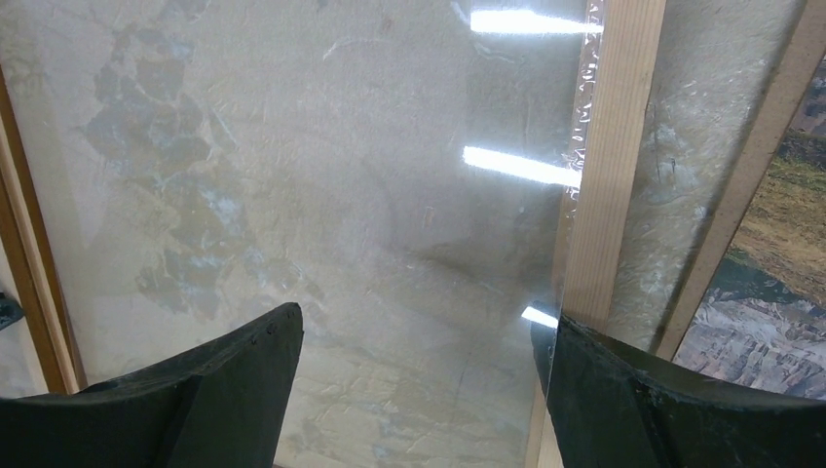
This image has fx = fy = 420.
Is the wooden strip at pixel (807, 44) still farther away than 0.05 meters along the line the tool tip is pointing? Return a boolean.
False
Tell me the sideways offset of the wooden strip at pixel (807, 44) relative to the end effector. (Unit: metres)
Right by 0.106 meters
